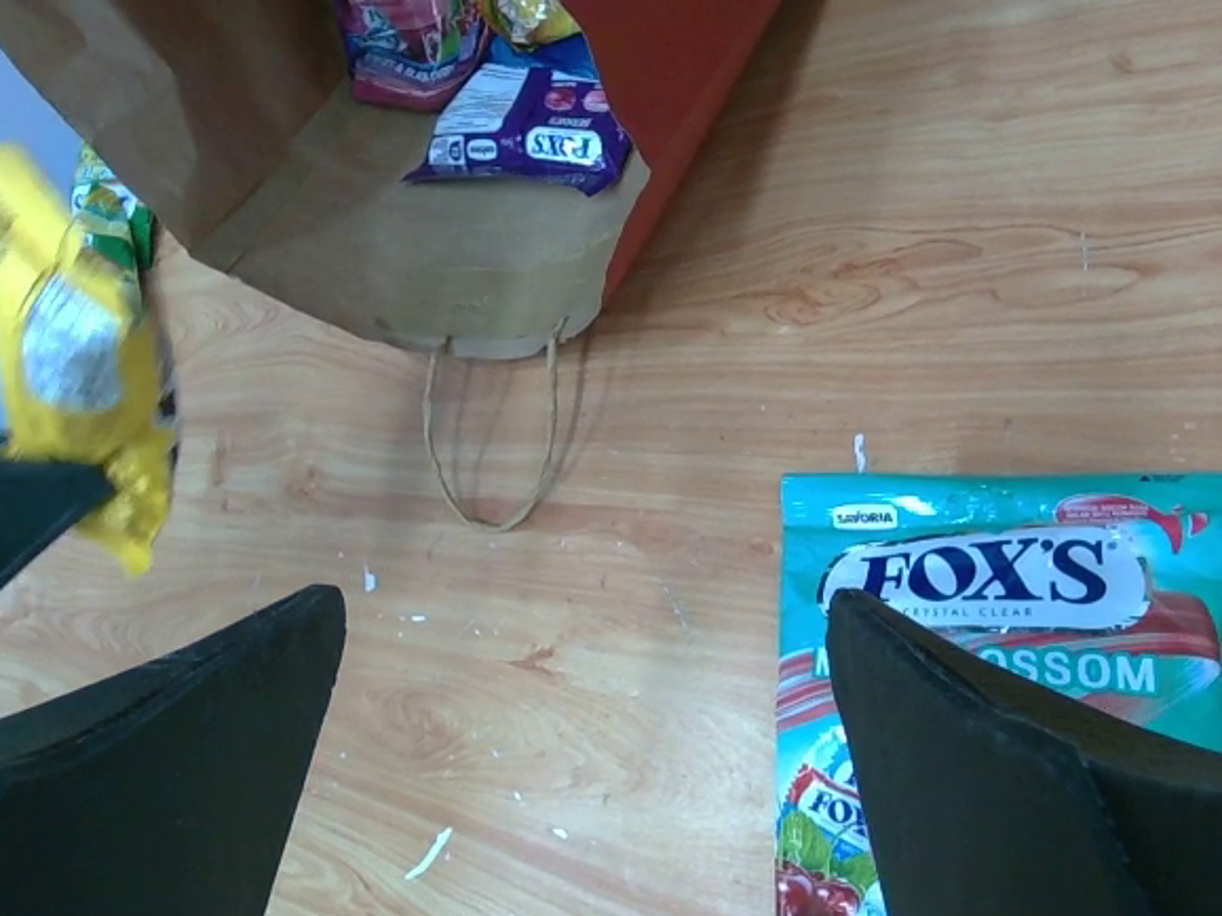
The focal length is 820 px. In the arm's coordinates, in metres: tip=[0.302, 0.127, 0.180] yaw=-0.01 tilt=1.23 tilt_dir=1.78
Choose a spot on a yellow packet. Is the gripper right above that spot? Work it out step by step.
Yellow packet: pixel (70, 332)
Where the gripper would land: (839, 680)
Gap right in the image ≈ -0.128 m
Gap up in the image ≈ 0.073 m
Image right, in the arm's axes = (cos(yaw), sin(yaw)) = (cos(-0.01), sin(-0.01)) = (1.000, -0.010)
Image up, in the arm's axes = (-sin(yaw), cos(yaw)) = (0.010, 1.000)
Move = gap right · image right + gap up · image up = -0.128 · (1.000, -0.010) + 0.073 · (0.010, 1.000) = (-0.127, 0.074) m
Target = tip + move = (0.302, 0.127) + (-0.127, 0.074) = (0.175, 0.201) m
Distance to move = √((-0.127)² + 0.074²) = 0.147 m
Lined up (within 0.02 m)? 0.147 ≥ 0.02, so no
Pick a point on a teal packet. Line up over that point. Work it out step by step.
Teal packet: pixel (1083, 581)
Where the gripper would land: (839, 680)
Gap right in the image ≈ 0.080 m
Gap up in the image ≈ 0.022 m
Image right, in the arm's axes = (cos(yaw), sin(yaw)) = (cos(-0.01), sin(-0.01)) = (1.000, -0.010)
Image up, in the arm's axes = (-sin(yaw), cos(yaw)) = (0.010, 1.000)
Move = gap right · image right + gap up · image up = 0.080 · (1.000, -0.010) + 0.022 · (0.010, 1.000) = (0.080, 0.021) m
Target = tip + move = (0.302, 0.127) + (0.080, 0.021) = (0.382, 0.148) m
Distance to move = √(0.080² + 0.021²) = 0.083 m
Lined up already (within 0.02 m)? 0.083 ≥ 0.02, so no
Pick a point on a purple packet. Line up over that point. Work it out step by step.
Purple packet: pixel (522, 121)
Where the gripper would land: (839, 680)
Gap right in the image ≈ -0.127 m
Gap up in the image ≈ 0.272 m
Image right, in the arm's axes = (cos(yaw), sin(yaw)) = (cos(-0.01), sin(-0.01)) = (1.000, -0.010)
Image up, in the arm's axes = (-sin(yaw), cos(yaw)) = (0.010, 1.000)
Move = gap right · image right + gap up · image up = -0.127 · (1.000, -0.010) + 0.272 · (0.010, 1.000) = (-0.124, 0.273) m
Target = tip + move = (0.302, 0.127) + (-0.124, 0.273) = (0.178, 0.400) m
Distance to move = √((-0.124)² + 0.273²) = 0.300 m
Lined up already (within 0.02 m)? 0.300 ≥ 0.02, so no
